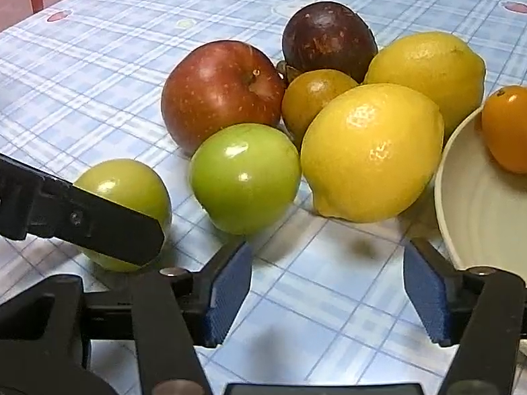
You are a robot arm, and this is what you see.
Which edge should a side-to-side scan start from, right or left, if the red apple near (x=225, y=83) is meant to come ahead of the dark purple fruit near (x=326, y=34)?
left
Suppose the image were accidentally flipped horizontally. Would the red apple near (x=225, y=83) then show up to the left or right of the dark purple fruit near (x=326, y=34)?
right
